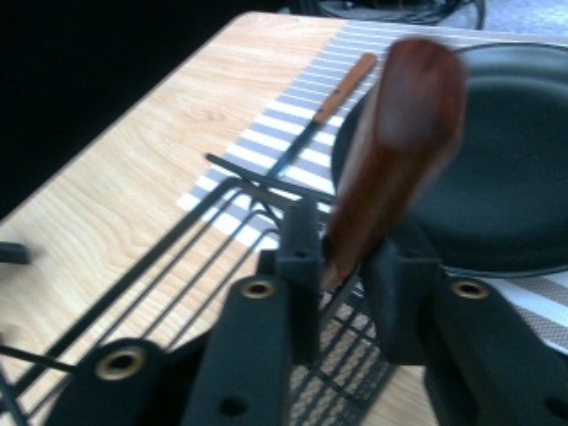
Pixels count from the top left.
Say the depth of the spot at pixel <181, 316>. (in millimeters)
285 millimeters.
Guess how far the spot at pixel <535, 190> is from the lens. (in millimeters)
238 millimeters.
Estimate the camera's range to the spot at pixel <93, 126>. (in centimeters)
102.9 centimeters.
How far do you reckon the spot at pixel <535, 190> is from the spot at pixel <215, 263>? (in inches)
9.0 inches.
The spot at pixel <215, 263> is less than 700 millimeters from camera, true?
Yes.
